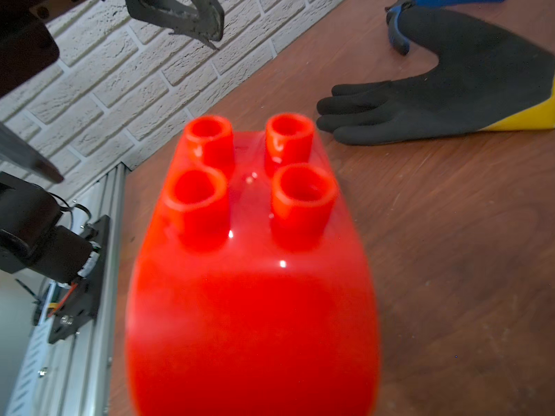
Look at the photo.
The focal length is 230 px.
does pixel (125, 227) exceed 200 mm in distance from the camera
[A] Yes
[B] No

A

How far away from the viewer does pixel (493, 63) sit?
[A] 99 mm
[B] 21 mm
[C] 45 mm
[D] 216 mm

D

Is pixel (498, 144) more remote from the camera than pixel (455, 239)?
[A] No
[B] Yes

B

